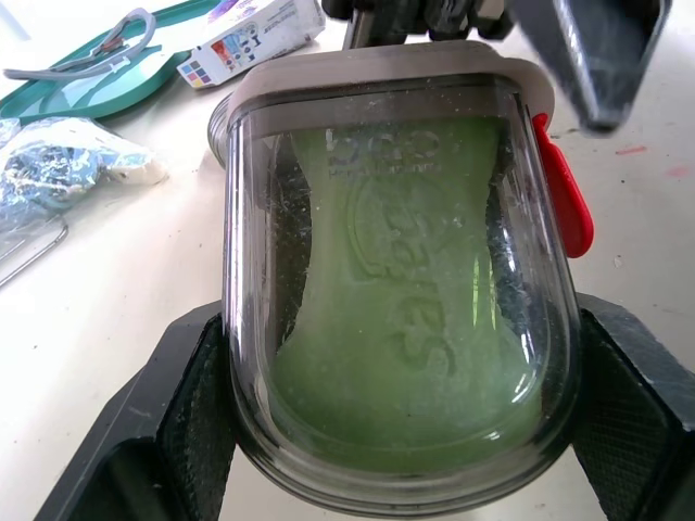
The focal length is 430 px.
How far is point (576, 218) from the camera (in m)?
0.09
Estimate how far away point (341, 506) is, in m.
0.07
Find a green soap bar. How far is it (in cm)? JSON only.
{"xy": [399, 371], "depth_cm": 7.1}
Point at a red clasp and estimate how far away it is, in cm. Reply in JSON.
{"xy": [576, 221], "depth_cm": 9.2}
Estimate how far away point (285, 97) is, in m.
0.09
